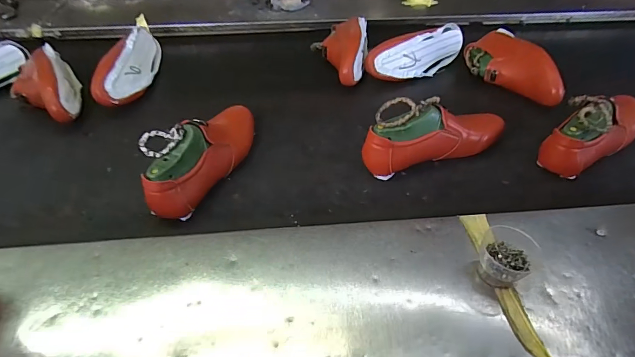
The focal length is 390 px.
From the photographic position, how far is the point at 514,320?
428 millimetres

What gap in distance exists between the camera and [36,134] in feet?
2.395

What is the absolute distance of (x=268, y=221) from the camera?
57.3 cm

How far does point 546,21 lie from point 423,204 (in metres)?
0.869

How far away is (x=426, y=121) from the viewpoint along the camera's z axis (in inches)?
24.22

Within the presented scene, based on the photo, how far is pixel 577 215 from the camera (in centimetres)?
53.3

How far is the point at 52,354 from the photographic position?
39.9 cm

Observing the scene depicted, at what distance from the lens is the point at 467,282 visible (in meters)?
0.463

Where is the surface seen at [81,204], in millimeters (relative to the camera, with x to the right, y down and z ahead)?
(-365, 41, 605)

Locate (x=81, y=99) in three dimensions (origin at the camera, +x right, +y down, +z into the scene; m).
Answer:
(-0.478, -0.160, 0.792)

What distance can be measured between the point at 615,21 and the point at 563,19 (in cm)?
15.6

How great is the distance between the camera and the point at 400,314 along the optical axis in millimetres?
429

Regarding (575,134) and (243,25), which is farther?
(243,25)

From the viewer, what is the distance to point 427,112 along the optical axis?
0.619 m

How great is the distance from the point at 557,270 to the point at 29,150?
0.847m

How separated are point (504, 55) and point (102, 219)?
816 mm

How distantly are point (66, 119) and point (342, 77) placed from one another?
52.7cm

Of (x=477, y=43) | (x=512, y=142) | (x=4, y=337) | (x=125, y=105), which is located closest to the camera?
(x=4, y=337)

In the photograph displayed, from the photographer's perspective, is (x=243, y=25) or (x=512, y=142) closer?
(x=512, y=142)

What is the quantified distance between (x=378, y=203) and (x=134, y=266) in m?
0.349

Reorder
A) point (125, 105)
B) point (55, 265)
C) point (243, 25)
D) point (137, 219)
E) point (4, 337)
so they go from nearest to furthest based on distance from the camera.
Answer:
1. point (4, 337)
2. point (55, 265)
3. point (137, 219)
4. point (125, 105)
5. point (243, 25)

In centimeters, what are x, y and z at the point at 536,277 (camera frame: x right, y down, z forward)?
(26.1, 11.8, 46.5)

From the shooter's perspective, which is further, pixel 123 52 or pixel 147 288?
pixel 123 52
